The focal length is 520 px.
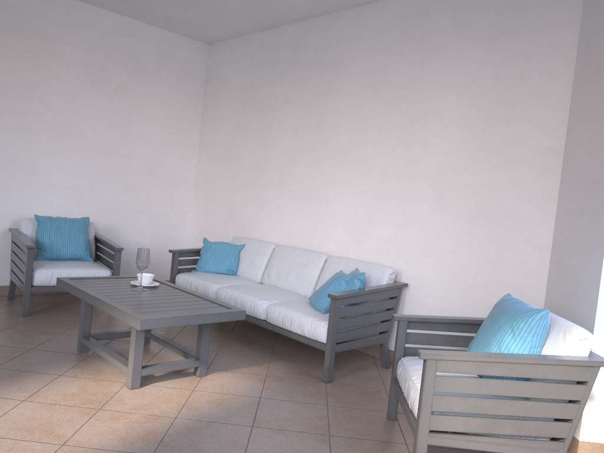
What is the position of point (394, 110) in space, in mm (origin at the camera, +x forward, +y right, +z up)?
(4179, 737, 931)

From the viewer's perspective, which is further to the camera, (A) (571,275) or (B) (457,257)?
(B) (457,257)

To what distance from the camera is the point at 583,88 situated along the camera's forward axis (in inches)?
121

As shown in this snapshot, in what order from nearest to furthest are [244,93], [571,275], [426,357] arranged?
[426,357] < [571,275] < [244,93]

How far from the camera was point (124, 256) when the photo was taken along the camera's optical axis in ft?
18.7

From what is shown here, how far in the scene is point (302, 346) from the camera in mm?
4298

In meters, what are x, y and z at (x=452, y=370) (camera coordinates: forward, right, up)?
(2.23, 0.64, -0.62)

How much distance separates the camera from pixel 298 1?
4532mm

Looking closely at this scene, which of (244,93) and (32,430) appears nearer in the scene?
(32,430)

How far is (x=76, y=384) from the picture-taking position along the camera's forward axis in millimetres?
3010

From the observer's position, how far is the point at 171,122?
233 inches

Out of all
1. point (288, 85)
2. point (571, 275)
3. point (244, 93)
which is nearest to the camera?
point (571, 275)

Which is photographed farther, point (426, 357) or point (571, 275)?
point (571, 275)

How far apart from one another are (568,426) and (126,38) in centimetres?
522

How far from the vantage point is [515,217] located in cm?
343

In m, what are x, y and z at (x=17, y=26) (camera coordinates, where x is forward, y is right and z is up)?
(4.77, -2.59, 1.83)

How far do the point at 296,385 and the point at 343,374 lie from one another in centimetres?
45

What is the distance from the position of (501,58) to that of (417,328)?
6.37ft

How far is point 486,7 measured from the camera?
3.64m

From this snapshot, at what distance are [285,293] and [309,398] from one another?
1251 millimetres

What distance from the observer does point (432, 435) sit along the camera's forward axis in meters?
2.25

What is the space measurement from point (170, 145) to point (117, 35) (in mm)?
1263

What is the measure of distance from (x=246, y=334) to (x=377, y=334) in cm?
122
